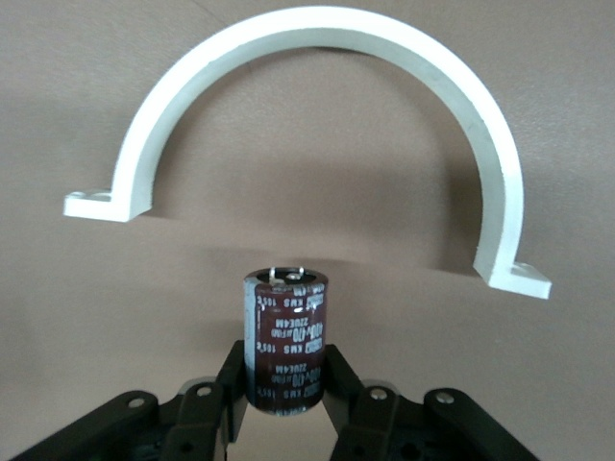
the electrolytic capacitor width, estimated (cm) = 2.8
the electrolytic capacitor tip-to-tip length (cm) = 5.1
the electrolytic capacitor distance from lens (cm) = 12.3
